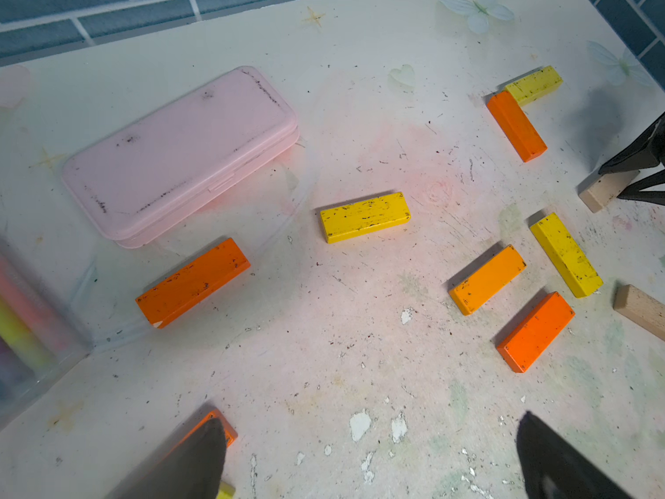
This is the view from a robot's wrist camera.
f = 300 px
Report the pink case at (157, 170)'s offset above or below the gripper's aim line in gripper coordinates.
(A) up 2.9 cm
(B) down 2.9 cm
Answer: (A) up 2.9 cm
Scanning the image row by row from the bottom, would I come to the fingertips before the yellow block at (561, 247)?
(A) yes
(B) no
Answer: (A) yes
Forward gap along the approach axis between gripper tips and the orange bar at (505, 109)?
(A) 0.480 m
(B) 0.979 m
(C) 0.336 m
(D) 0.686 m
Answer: (C) 0.336 m
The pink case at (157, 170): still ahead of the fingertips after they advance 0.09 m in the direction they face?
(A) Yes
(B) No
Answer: (A) Yes
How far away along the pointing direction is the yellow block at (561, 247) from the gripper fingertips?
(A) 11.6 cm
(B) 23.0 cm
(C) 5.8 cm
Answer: (B) 23.0 cm
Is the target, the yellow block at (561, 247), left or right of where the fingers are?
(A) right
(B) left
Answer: (A) right
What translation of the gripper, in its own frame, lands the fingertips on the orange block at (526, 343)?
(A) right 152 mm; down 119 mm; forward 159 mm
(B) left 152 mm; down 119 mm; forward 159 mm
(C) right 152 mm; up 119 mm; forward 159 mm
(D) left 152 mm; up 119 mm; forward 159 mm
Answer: (A) right 152 mm; down 119 mm; forward 159 mm
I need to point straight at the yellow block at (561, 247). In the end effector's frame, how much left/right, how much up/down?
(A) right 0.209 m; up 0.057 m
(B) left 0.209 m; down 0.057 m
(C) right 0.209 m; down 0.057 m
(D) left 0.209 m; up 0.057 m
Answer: (C) right 0.209 m; down 0.057 m
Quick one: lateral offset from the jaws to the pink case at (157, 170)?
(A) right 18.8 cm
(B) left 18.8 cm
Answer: (B) left 18.8 cm
